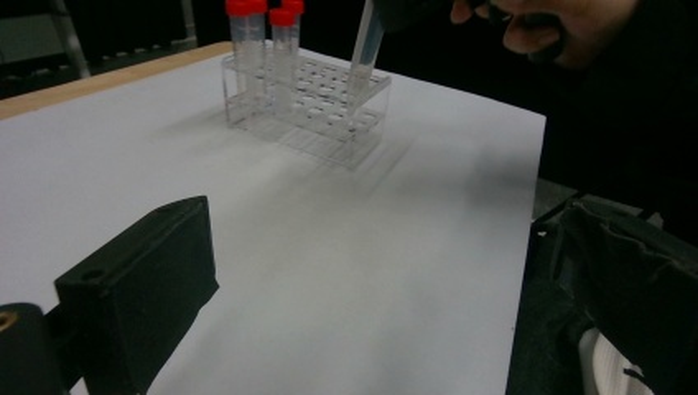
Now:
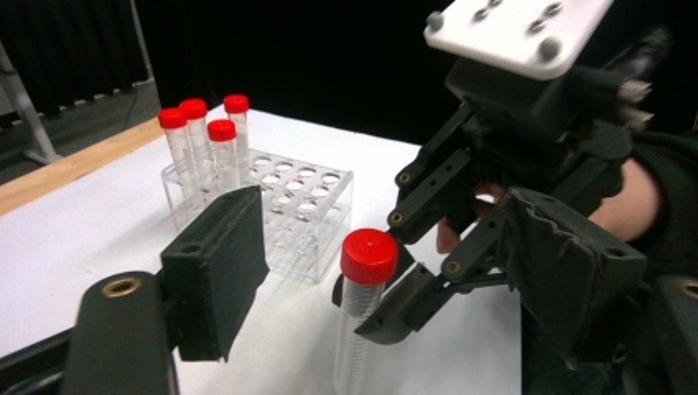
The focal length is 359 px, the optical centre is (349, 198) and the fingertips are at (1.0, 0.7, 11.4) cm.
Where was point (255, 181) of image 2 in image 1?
[304, 76]
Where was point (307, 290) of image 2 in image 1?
[340, 176]
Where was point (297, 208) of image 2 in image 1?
[340, 95]
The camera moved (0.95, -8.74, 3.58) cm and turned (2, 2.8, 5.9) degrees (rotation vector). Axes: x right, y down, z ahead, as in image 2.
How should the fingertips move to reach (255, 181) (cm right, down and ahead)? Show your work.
Match in image 1: (304, 76)
Lens distortion: small
Without the rotation = (304, 76) rotated by (-2, -2.8, -5.9) degrees = (275, 95)
Disparity in y = 95 - 181 = -86 px
Pixels from centre = 95 - 198 = -103 px
Depth = (focal length × move down - pixels from centre × move ahead) / disparity = (359 × (-8.74) - (-103) × 3.58) / (-86) = (-3137.66 - (-368.74)) / (-86) = -2768.92 / (-86) = 32.2 cm
Right of the camera = (x - centre x) × depth / focal length = (255 - 349) × 32.2 / 359 = -8.4 cm
Down from the camera = (y - centre y) × depth / focal length = (181 - 198) × 32.2 / 359 = -1.5 cm
Offset = (right, down, depth) - fingertips = (-8.4, -1.5, 32.2) - (1.0, 0.7, 11.4) = (-9.4, -2.2, 20.8) cm
Between the fingers? no
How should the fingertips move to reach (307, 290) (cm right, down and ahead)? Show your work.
Match in image 1: (340, 176)
Lens distortion: small
Without the rotation = (340, 176) rotated by (-2, -2.8, -5.9) degrees = (321, 190)
Disparity in y = 190 - 290 = -100 px
Pixels from centre = 190 - 198 = -8 px
Depth = (focal length × move down - pixels from centre × move ahead) / disparity = (359 × (-8.74) - (-8) × 3.58) / (-100) = (-3137.66 - (-28.64)) / (-100) = -3109.02 / (-100) = 31.1 cm
Right of the camera = (x - centre x) × depth / focal length = (307 - 349) × 31.1 / 359 = -3.6 cm
Down from the camera = (y - centre y) × depth / focal length = (290 - 198) × 31.1 / 359 = 8.0 cm
Offset = (right, down, depth) - fingertips = (-3.6, 8.0, 31.1) - (1.0, 0.7, 11.4) = (-4.6, 7.3, 19.7) cm
Between the fingers? no
